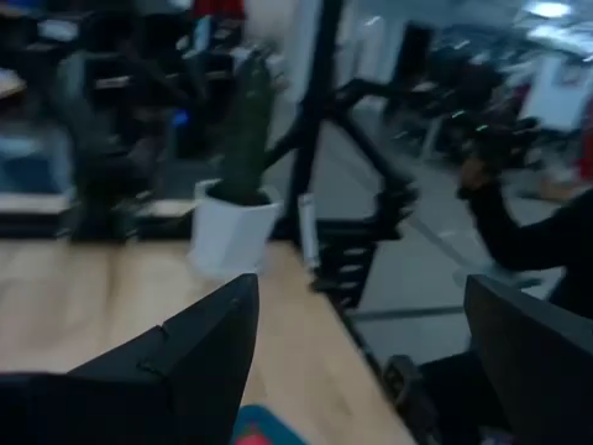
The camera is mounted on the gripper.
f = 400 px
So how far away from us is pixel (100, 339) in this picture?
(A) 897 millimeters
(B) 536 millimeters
B
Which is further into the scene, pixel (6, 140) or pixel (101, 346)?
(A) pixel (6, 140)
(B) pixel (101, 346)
A
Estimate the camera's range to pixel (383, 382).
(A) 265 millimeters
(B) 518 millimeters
B
